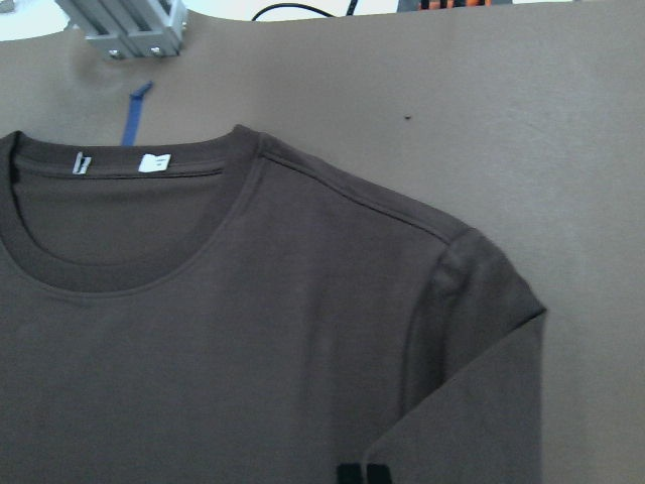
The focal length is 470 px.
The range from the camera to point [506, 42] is 27.9 cm.
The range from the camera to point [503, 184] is 25.2 cm.
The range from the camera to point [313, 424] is 23.2 cm.
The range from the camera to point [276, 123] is 29.5 cm.
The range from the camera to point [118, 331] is 27.0 cm.
